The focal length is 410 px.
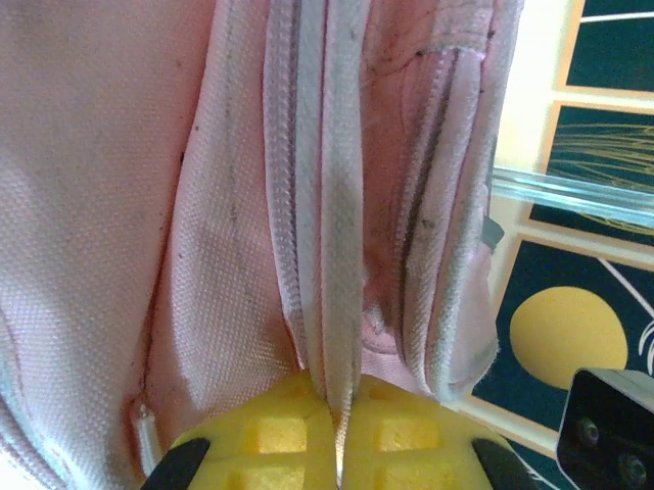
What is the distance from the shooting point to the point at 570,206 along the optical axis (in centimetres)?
74.8

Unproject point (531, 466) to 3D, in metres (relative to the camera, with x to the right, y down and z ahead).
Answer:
(0.343, 0.363, 0.664)

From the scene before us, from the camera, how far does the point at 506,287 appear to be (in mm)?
755

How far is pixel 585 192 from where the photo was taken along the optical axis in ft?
2.403

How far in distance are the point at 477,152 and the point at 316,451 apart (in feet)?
0.205

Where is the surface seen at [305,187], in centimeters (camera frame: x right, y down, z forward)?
(-0.4, -1.1, 7.4)

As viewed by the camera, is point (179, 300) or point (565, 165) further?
point (565, 165)

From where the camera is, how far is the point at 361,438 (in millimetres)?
64

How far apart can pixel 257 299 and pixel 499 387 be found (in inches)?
29.25

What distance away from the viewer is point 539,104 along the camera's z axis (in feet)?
1.909

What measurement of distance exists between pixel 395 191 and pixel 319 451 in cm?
5.4

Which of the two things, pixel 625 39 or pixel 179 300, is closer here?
pixel 179 300

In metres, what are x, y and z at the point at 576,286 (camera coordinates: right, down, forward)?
(0.451, 0.070, 0.717)

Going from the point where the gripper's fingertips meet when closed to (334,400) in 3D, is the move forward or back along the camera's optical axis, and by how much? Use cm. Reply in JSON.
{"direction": "back", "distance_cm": 1.9}

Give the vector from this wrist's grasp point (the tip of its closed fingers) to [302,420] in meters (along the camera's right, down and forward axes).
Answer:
(-0.005, -0.004, -0.023)

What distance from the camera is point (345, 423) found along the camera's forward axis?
70 mm

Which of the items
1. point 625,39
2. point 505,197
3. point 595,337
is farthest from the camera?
point 505,197

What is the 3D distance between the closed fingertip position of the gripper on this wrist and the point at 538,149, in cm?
72.4

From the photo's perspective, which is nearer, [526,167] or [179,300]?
[179,300]

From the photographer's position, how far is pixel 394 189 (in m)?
0.089

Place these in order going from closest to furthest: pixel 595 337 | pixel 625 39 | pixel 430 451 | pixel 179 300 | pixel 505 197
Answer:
1. pixel 430 451
2. pixel 179 300
3. pixel 625 39
4. pixel 595 337
5. pixel 505 197

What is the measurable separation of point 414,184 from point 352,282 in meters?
0.027

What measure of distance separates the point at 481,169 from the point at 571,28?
0.495 m

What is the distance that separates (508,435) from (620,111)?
1.748 ft

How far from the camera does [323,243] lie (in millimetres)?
74

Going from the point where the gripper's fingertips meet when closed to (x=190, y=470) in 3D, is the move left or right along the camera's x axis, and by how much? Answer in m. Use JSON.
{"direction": "left", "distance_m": 0.020}

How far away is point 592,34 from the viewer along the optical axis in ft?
1.462
